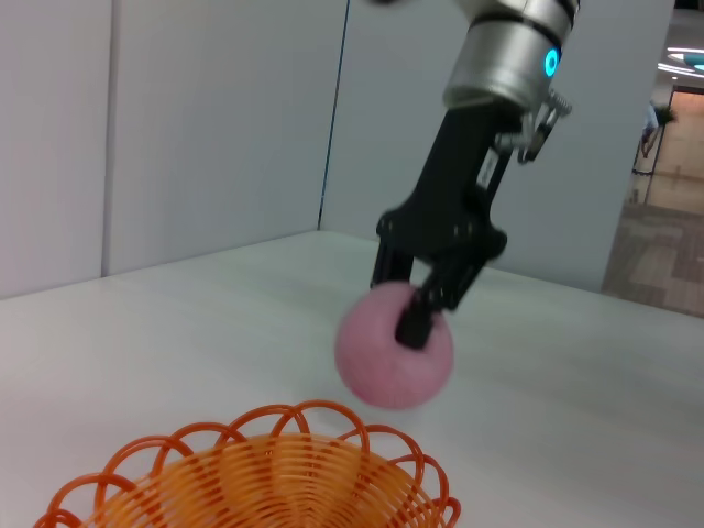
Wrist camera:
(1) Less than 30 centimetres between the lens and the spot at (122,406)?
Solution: nope
